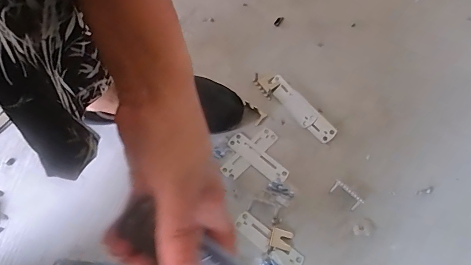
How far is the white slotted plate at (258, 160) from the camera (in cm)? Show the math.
Opposite edges: (231, 137), (285, 180)
True size: about 9.6 cm
Apparent size = sqrt((285 - 231)^2 + (180 - 137)^2) = 69 px
Focal length: about 360 px
Depth = focal length * true size / apparent size = 360 * 9.6 / 69 = 50.1 cm
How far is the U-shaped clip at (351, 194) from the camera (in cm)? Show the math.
Opposite edges: (335, 180), (363, 203)
True size: about 4.7 cm
Apparent size = sqrt((363 - 335)^2 + (203 - 180)^2) = 36 px
Depth = focal length * true size / apparent size = 360 * 4.7 / 36 = 47.0 cm
